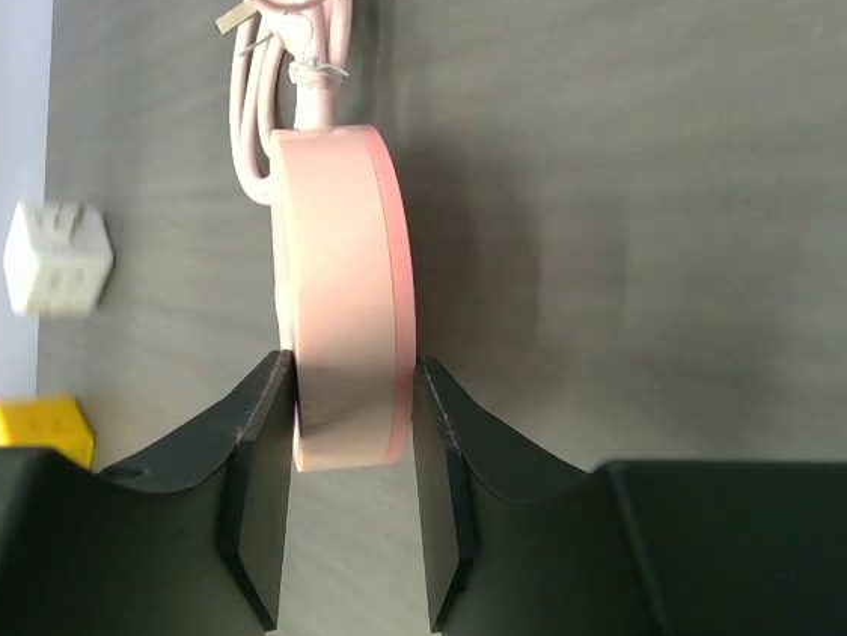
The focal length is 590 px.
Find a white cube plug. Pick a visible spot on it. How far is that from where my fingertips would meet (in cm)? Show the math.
Where the fingertips would meet: at (355, 375), depth ≈ 14.9 cm
White cube plug: at (58, 255), depth ≈ 39.2 cm
Forward = object depth − fingertip depth = 39.2 − 14.9 = 24.3 cm
Right of the fingertips ≈ -20.4 cm
Down from the fingertips ≈ -5.0 cm
Total distance = √(forward² + right² + down²) = √(24.3² + (-20.4)² + (-5.0)²) = 32.1 cm
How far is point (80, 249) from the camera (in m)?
0.404
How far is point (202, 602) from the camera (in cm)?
6.9
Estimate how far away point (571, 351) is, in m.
0.160
